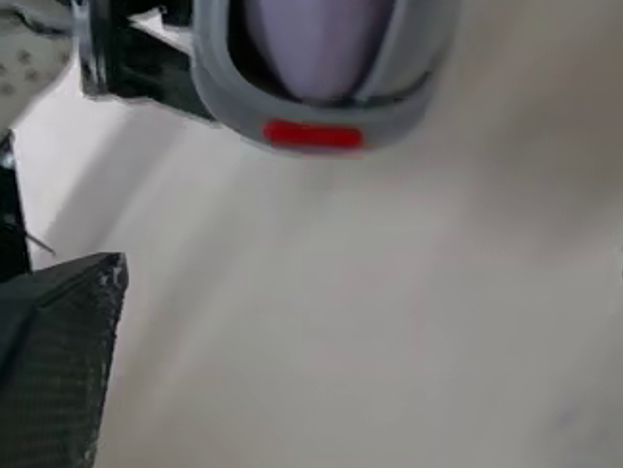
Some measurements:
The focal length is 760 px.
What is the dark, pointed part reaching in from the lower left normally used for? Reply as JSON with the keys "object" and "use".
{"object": "dark, pointed part, probably a gripper finger", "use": "gripping and holding objects"}
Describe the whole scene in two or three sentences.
A rounded grey object with a purple-grey middle and a red strip on its edge is at the top of the view, over a plain, pale surface. Dark, angular parts, probably belonging to the gripper, come in from the left side. The picture is rather blurry, with soft shadows across the surface.
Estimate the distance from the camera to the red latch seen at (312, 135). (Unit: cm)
12.1 centimetres
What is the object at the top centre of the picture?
It is a rounded grey item, possibly a case, with a smooth purple-grey middle, though I can't tell exactly what it is.
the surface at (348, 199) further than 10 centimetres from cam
Yes
